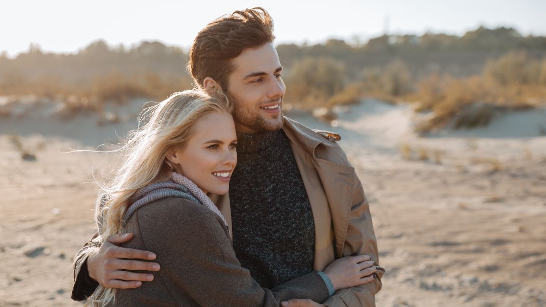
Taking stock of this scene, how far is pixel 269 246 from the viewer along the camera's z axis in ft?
7.70

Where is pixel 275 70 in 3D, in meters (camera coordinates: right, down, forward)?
(0.01, -0.43, 2.66)

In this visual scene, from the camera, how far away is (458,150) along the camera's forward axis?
1126 cm

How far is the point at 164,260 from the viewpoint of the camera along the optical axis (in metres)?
1.78

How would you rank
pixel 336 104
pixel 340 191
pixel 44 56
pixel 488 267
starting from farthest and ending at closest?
pixel 44 56
pixel 336 104
pixel 488 267
pixel 340 191

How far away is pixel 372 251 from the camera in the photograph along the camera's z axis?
2607 millimetres

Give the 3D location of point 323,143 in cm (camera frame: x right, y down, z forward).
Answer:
(26, -5, 257)

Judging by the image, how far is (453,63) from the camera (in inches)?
1715

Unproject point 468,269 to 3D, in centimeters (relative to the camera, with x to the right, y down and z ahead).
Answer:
(190, 113, 490)

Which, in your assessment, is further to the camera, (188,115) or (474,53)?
(474,53)

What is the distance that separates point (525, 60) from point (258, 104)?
26.8m

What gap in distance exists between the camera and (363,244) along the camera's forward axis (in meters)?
2.55

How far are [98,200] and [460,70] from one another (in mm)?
42224

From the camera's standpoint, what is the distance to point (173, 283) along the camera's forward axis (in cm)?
180

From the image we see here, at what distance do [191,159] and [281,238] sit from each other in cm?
60

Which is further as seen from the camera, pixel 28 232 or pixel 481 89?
pixel 481 89

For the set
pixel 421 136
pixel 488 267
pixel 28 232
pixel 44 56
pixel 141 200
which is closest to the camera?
pixel 141 200

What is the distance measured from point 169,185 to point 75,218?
17.5 ft

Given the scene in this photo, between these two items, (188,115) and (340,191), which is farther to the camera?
(340,191)

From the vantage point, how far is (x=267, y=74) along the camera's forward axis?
2648mm

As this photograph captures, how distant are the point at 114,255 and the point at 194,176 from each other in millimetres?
439

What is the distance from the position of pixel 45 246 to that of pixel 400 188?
5.44 metres

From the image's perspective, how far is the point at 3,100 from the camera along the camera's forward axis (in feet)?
54.4
